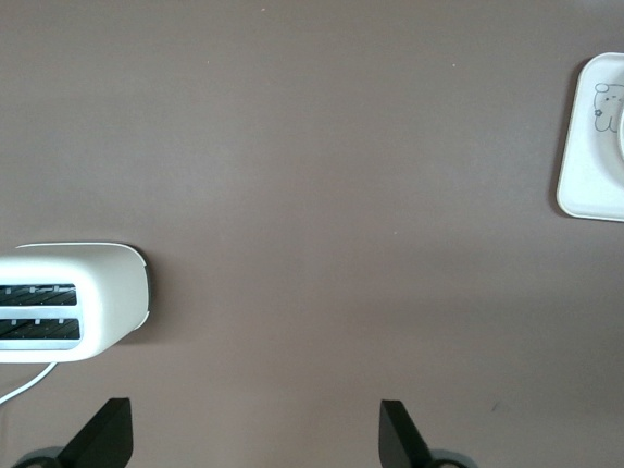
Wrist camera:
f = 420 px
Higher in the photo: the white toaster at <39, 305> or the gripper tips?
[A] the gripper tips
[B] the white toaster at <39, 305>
[B] the white toaster at <39, 305>

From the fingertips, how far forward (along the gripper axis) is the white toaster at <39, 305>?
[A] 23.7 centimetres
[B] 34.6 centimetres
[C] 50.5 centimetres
[B] 34.6 centimetres

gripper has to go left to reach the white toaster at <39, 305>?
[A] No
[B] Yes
[B] Yes

